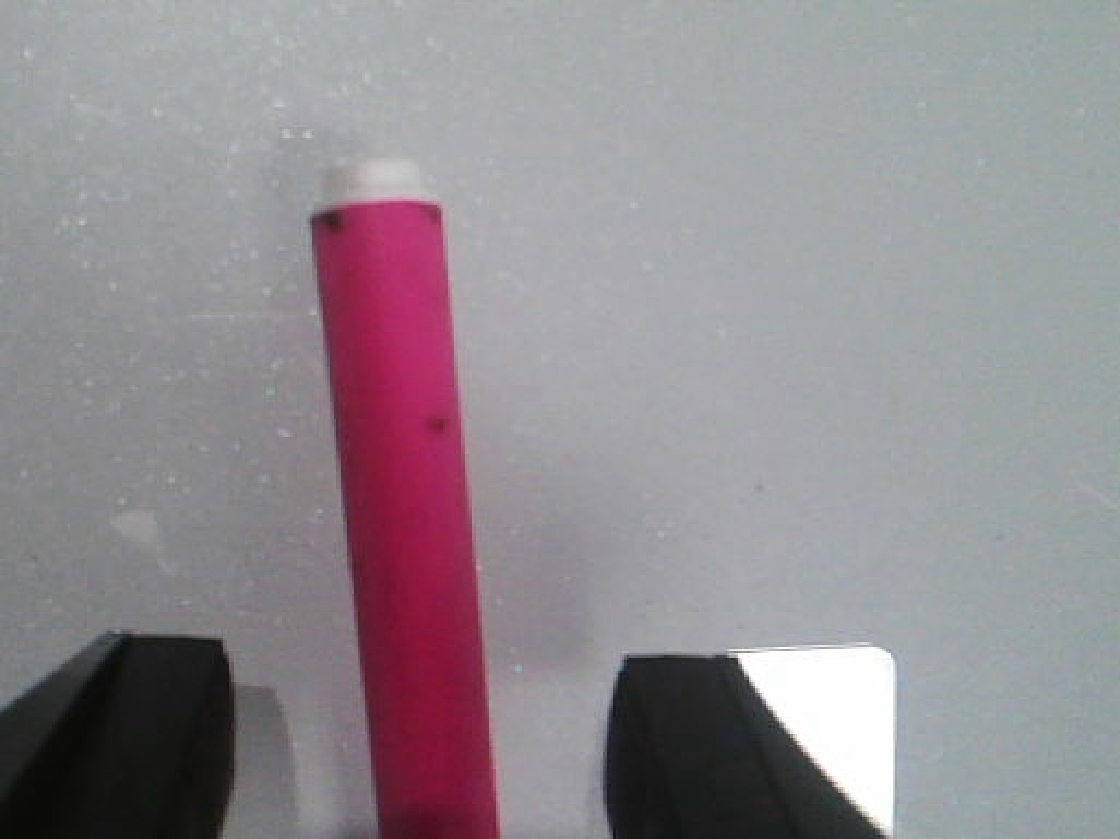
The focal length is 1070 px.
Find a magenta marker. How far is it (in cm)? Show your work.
Location: (380, 250)
Endpoints: (357, 612), (477, 601)
Size in the image = √((477 - 357)² + (612 - 601)²) = 121 px
Actual size ≈ 1.4 cm
Depth = focal length × actual size / size in the image = 1070 × 1.4 / 121 = 12.4 cm
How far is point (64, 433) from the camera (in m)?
0.135
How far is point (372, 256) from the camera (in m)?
0.121
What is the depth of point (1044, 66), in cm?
14.0
